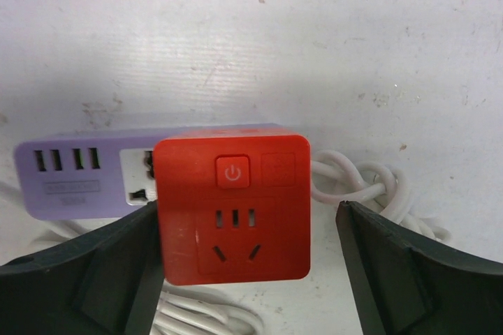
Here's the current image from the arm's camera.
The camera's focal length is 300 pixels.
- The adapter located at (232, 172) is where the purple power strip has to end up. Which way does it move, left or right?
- right
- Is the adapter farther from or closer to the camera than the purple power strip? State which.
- closer
